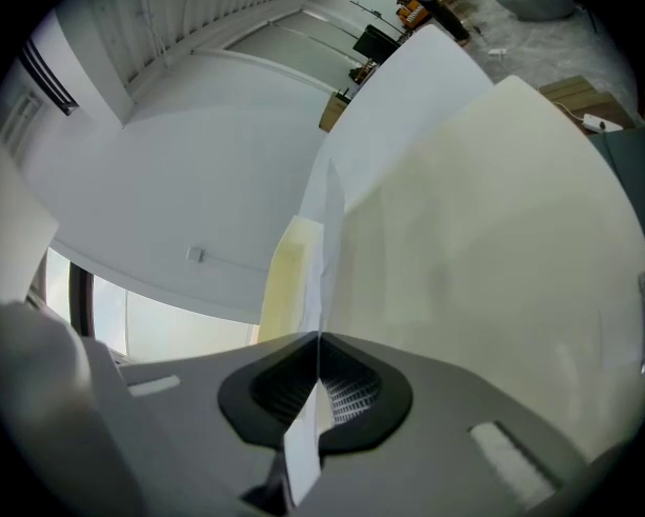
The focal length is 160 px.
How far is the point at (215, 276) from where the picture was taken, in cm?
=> 91.1 centimeters
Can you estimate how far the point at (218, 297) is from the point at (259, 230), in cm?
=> 52.9 centimeters
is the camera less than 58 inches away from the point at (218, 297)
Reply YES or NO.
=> YES
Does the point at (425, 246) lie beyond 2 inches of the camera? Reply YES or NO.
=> YES
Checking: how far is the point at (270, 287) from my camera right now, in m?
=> 0.375 meters
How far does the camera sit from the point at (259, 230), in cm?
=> 102.3 centimeters
